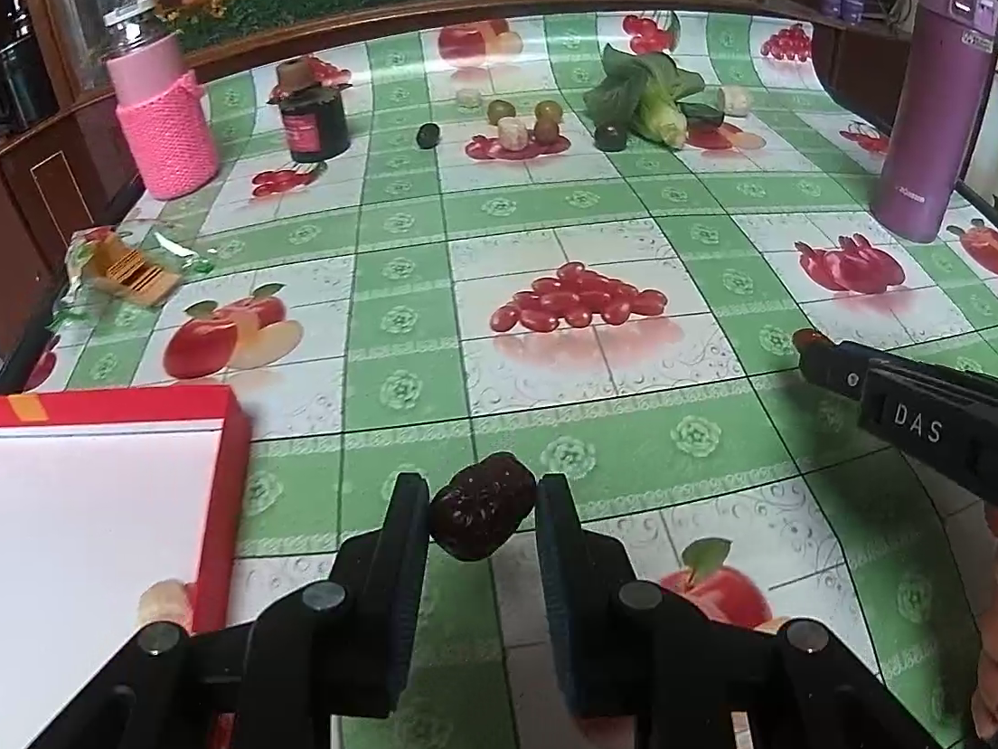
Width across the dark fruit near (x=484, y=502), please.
approx. 2.6 cm
